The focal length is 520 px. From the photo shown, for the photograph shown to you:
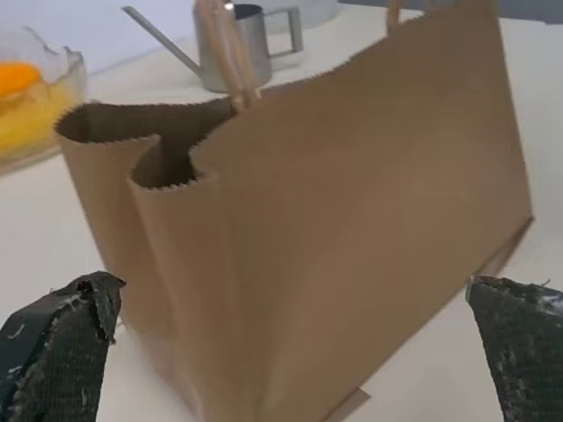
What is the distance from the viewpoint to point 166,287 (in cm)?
14.3

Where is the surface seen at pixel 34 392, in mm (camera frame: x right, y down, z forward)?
(-31, 23, 63)

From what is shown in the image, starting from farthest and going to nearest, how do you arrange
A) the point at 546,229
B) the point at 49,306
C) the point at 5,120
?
the point at 5,120 > the point at 546,229 > the point at 49,306

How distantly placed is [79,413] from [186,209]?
0.059 m

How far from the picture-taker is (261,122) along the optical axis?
176 mm

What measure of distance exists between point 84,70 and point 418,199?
389mm

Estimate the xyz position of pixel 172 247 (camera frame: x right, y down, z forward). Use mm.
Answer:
(-27, 9, 132)

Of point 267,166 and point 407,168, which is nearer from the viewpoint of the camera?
point 267,166

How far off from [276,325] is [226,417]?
0.118 ft

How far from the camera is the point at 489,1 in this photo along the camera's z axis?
9.54 inches

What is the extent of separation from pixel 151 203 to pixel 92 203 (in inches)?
1.54

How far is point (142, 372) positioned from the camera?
246 millimetres

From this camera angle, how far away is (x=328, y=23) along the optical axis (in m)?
0.732

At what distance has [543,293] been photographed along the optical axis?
0.080 m

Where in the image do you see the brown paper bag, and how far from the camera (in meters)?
(355,232), 0.210 meters

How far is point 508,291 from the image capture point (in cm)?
8.8

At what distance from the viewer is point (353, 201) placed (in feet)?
0.680

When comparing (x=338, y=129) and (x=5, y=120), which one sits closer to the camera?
(x=338, y=129)
